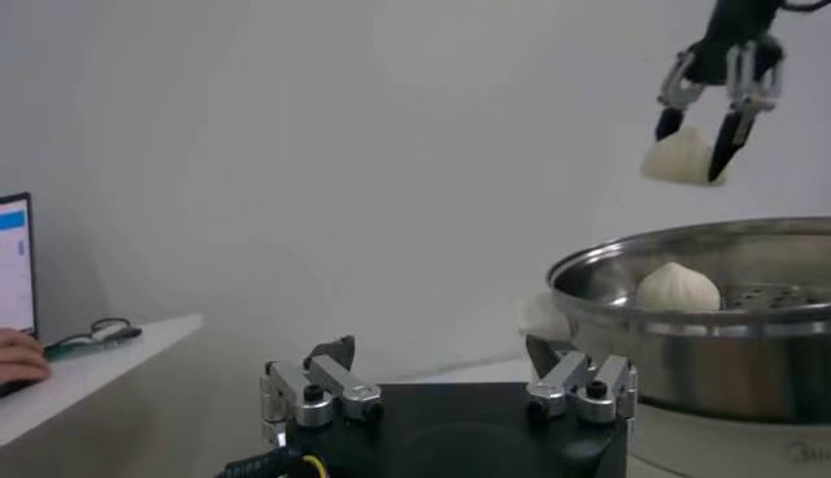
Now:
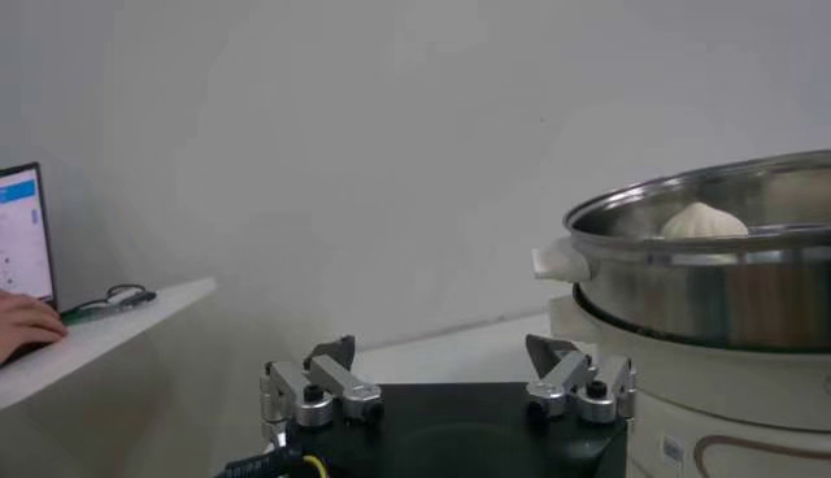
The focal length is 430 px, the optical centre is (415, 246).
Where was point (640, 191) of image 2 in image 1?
[619, 247]
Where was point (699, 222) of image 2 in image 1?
[673, 284]
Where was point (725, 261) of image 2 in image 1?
[695, 333]
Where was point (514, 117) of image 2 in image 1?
[502, 166]
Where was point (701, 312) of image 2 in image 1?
[675, 378]
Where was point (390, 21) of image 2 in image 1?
[385, 71]
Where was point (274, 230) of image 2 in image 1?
[264, 267]
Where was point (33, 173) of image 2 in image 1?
[23, 204]
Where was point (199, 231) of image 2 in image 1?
[188, 266]
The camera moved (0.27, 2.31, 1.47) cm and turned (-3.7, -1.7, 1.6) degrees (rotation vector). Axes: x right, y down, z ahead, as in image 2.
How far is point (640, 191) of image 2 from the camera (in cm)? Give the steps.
Match in image 1: (619, 247)
Lens distortion: small
Corrected for the turn = (619, 247) rotated by (3.7, 1.7, -1.6) degrees = (635, 213)
Shift in y = 213 - 191 = 22 px
Pixels from centre = 213 - 246 = -33 px
Depth = (focal length * move down - pixels from centre * move ahead) / shift = (430 * 2.31 - (-33) * 1.47) / 22 = (993.3 - (-48.51)) / 22 = 1041.81 / 22 = 47.4 cm
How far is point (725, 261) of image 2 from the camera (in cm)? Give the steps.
Match in image 1: (695, 333)
Lens distortion: small
Corrected for the turn = (695, 333) rotated by (3.7, 1.7, -1.6) degrees = (712, 298)
Shift in y = 298 - 261 = 37 px
Pixels from centre = 298 - 246 = 52 px
Depth = (focal length * move down - pixels from centre * move ahead) / shift = (430 * 2.31 - 52 * 1.47) / 37 = (993.3 - 76.44) / 37 = 916.86 / 37 = 24.8 cm
